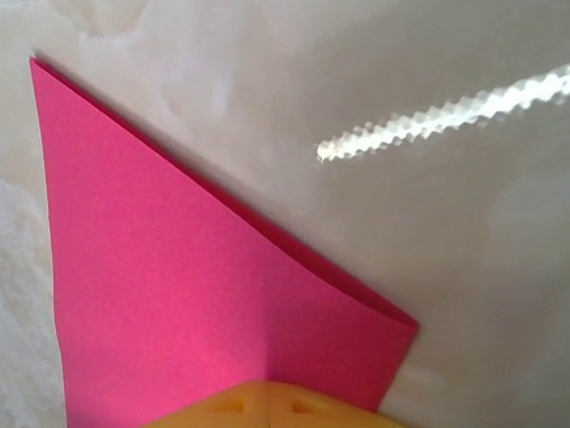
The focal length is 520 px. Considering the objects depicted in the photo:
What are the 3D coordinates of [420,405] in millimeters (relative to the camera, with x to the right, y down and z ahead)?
(18, 26, 70)

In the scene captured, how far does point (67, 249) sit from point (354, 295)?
88 mm

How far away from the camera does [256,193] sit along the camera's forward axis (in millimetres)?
77

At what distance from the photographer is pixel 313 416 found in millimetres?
75

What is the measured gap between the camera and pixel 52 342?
16.3cm

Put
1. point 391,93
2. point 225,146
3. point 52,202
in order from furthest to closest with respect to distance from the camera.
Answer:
1. point 52,202
2. point 225,146
3. point 391,93

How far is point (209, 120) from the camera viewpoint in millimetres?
78

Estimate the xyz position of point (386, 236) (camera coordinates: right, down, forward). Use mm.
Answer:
(13, 3, 64)

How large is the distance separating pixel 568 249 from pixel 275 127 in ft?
0.124

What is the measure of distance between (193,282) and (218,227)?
16 mm

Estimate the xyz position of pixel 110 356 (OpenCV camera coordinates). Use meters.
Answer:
(-0.046, 0.038, 0.134)

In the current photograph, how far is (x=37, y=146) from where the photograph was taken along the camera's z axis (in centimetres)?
12.0

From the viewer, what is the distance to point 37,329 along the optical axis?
169mm

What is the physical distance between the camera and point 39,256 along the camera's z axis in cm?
14.3

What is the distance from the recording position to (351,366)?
0.077 meters

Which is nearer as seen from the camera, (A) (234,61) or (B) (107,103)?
(A) (234,61)

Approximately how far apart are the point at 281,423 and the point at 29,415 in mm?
192

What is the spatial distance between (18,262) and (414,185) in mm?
141

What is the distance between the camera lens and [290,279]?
78 millimetres

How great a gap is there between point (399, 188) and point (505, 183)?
0.012 m

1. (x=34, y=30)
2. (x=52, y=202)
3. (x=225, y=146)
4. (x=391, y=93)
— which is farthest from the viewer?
(x=52, y=202)

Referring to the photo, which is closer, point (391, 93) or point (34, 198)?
point (391, 93)

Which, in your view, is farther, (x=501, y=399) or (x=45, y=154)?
(x=45, y=154)
